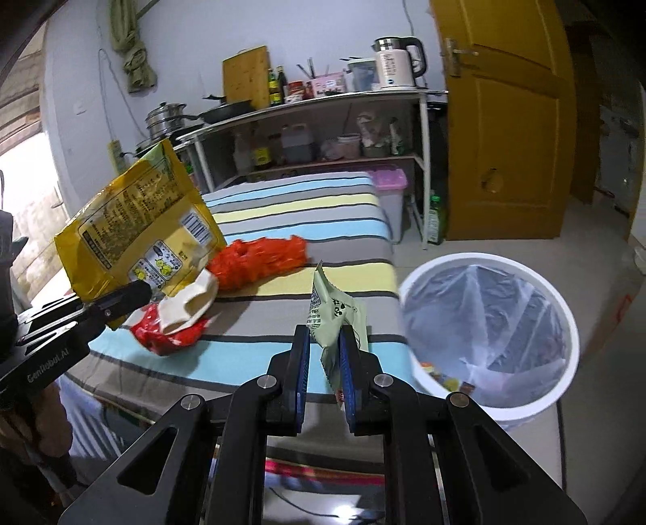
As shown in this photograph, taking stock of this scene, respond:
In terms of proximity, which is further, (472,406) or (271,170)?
(271,170)

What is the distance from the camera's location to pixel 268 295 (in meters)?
0.249

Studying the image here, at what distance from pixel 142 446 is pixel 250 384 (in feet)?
0.141

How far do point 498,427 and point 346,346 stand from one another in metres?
0.068

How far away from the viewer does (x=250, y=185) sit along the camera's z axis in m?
0.566

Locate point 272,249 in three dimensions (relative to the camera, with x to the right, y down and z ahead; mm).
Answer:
(-51, -23, 255)

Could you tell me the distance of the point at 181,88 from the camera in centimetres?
111.1

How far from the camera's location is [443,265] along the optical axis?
31.0 centimetres

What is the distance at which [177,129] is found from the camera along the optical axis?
105.1cm

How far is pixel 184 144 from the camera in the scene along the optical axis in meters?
0.919

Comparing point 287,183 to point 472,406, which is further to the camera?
point 287,183

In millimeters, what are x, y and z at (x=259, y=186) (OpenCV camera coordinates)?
(-149, -204, 558)

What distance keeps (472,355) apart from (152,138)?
1664 millimetres

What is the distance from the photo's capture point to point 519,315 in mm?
275

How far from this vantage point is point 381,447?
4.64 inches

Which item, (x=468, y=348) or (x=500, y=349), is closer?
(x=500, y=349)

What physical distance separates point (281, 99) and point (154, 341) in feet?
4.395

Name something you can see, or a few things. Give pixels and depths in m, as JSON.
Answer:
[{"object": "pale green wrapper", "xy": [333, 319], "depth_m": 0.128}, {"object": "shelf", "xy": [323, 101], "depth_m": 0.805}, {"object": "table", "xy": [283, 206], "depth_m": 0.437}, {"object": "yellow snack bag", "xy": [137, 230], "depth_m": 0.135}, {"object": "white wrapper", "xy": [190, 301], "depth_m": 0.219}, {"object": "white lined bin", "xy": [489, 323], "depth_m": 0.328}]
